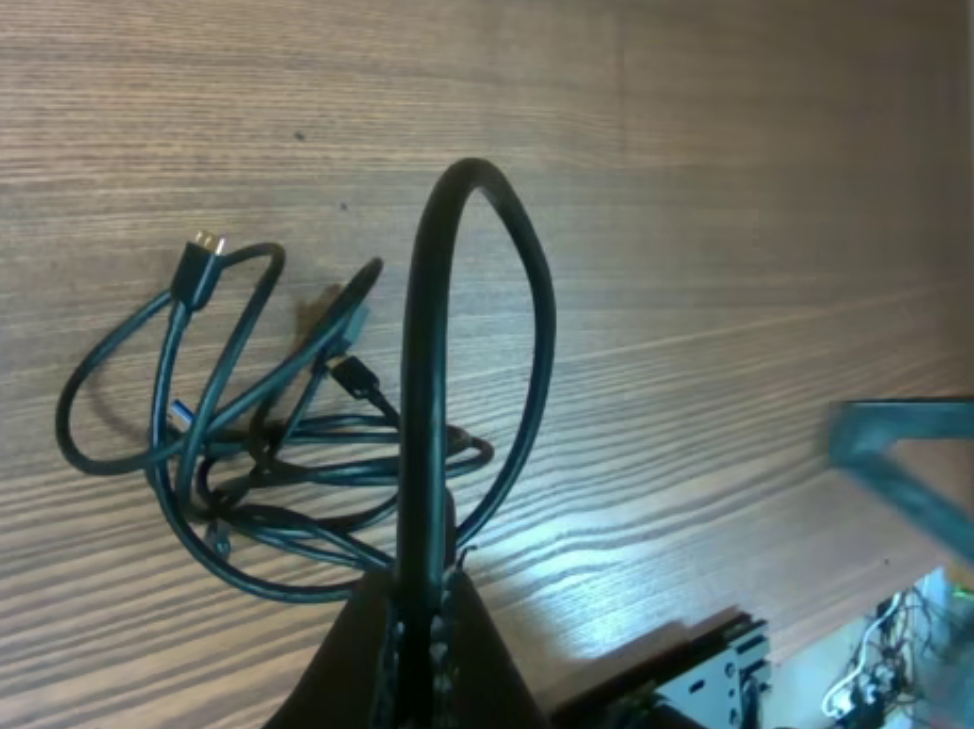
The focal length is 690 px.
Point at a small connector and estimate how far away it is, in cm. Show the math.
Location: (199, 265)
Edge pixels: (184, 305), (212, 236)
Apparent span = √((212 - 184)² + (305 - 236)²) = 74 px
Physical span ≈ 3.5 cm
Distance = focal length · physical span / apparent span = 690 · 3.5 / 74 = 32.6 cm
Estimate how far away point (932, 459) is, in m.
0.67
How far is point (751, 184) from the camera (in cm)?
52.5
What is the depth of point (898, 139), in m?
0.62
